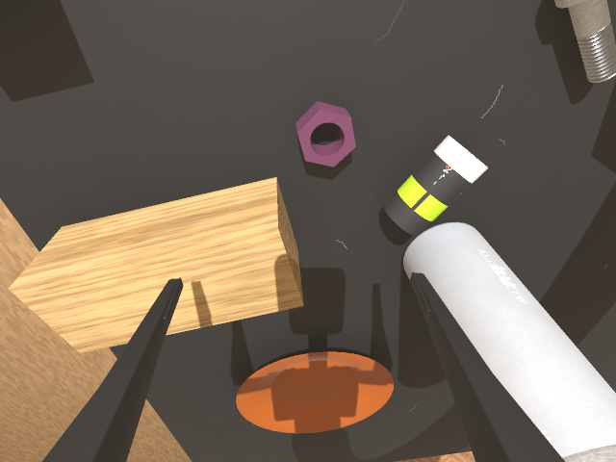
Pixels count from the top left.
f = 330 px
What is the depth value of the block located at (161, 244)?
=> about 15.1 cm
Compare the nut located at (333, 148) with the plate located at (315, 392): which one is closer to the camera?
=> the nut
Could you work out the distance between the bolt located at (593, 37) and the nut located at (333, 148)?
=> about 11.9 cm
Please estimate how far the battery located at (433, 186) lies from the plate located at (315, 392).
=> about 23.8 cm
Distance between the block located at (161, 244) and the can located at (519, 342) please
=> about 16.2 cm
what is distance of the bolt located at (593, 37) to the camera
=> about 14.1 cm
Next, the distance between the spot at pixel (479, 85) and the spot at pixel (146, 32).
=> about 15.4 cm
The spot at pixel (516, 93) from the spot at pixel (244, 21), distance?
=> about 13.6 cm
